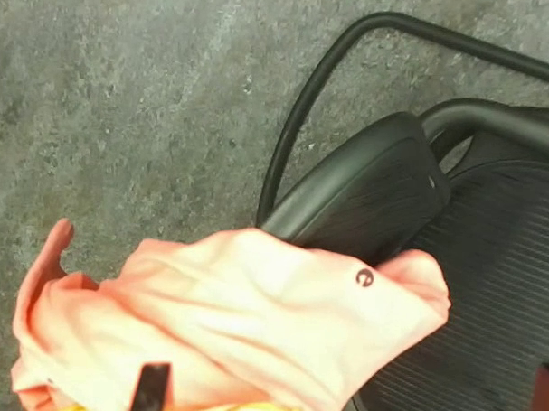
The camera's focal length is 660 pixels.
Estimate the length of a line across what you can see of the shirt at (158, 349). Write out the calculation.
Physical span ≈ 22.6 cm
Edges: (12, 329), (369, 378)
Apparent span = √((369 − 12)² + (378 − 329)²) = 360 px
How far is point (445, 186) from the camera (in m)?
0.587
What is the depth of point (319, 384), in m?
0.393
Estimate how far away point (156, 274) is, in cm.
37.2
